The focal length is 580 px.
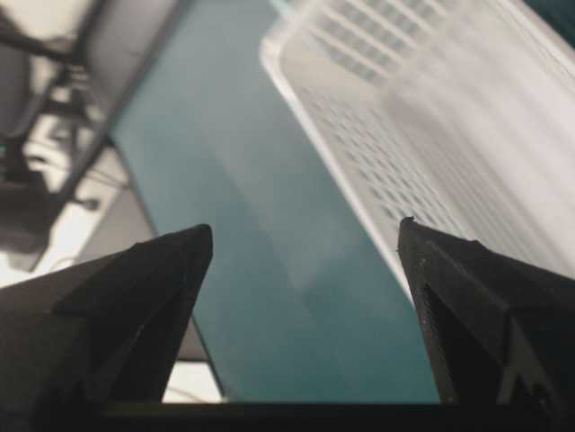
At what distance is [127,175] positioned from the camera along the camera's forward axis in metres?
0.683

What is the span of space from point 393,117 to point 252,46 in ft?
0.636

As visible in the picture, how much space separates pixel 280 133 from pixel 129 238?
23.7 centimetres

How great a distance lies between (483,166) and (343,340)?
17.3cm

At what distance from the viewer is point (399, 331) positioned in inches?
17.20

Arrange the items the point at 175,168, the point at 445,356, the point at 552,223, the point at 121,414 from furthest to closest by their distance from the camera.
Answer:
the point at 175,168, the point at 552,223, the point at 445,356, the point at 121,414

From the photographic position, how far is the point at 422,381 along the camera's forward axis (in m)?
0.427

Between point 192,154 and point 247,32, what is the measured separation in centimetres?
13.5

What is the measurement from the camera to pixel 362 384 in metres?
0.453

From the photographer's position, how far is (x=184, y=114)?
62.8 centimetres

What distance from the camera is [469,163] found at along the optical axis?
1.355 feet

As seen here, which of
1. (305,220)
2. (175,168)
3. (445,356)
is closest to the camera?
(445,356)

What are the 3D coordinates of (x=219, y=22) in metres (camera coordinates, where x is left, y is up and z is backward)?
(0.067, 0.210, -0.607)

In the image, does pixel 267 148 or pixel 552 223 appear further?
pixel 267 148

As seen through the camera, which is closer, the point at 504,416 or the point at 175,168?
the point at 504,416

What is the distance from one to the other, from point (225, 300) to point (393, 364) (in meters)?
0.186

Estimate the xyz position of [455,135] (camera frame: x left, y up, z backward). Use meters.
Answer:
(-0.123, 0.064, -0.421)

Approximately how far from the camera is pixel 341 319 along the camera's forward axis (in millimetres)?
473

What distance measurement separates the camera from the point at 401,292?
44.0cm

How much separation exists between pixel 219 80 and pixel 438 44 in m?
0.246

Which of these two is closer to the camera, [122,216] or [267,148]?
[267,148]

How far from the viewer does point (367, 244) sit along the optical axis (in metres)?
0.464

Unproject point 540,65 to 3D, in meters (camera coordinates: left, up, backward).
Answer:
(-0.170, 0.106, -0.387)
